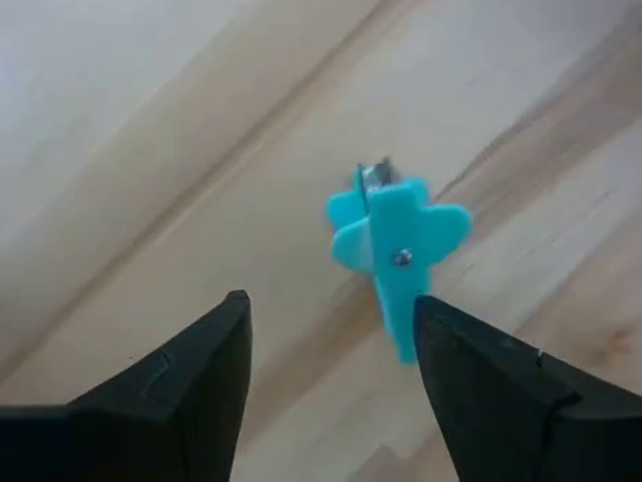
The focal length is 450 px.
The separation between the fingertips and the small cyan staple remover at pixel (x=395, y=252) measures 31 millimeters.
